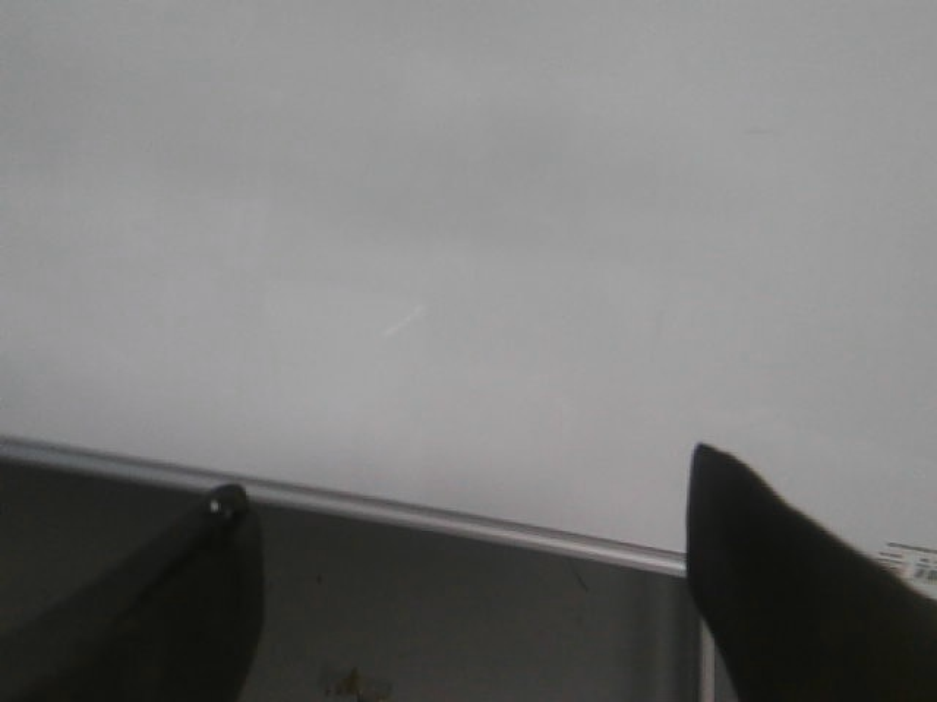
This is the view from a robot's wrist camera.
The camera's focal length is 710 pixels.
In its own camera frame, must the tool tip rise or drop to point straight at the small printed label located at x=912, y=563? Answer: down
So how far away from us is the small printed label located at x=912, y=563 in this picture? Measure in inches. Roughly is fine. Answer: 16
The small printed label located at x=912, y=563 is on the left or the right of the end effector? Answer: right
